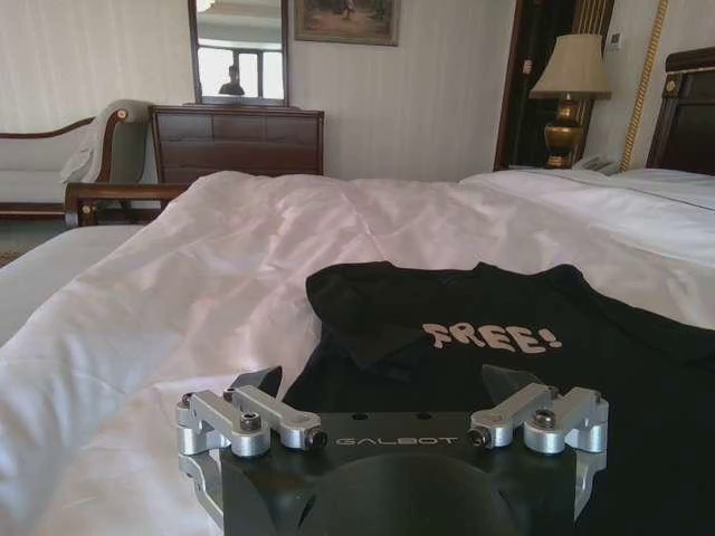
Question: how far away is the T-shirt at 503,324 from the camera in this shot
Answer: 0.57 m from the camera.

Question: What's the as-the-crow-flies distance from the T-shirt at 503,324 to the surface at 126,89?
Answer: Just about 3.57 m.

Question: Which is the more distant of the surface at 135,448 and the surface at 126,89?
Answer: Looks like the surface at 126,89.

Question: For the surface at 315,212 and the surface at 277,16, which is farther from the camera?
Answer: My answer is the surface at 277,16.

Question: Which has the larger distance to the camera, the surface at 213,155 or the surface at 565,210?
Answer: The surface at 213,155, by depth.

